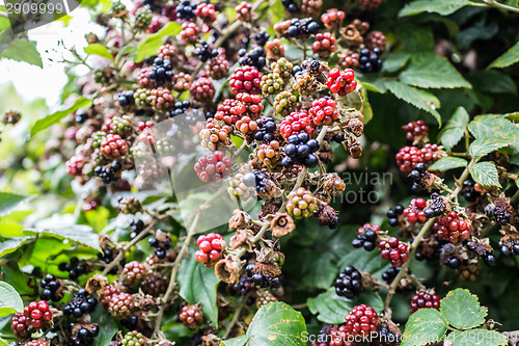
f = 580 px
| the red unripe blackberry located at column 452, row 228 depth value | 0.25 metres |
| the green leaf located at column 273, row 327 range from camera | 0.25 metres |
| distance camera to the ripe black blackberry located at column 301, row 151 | 0.22 metres |
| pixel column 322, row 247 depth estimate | 0.33 metres |
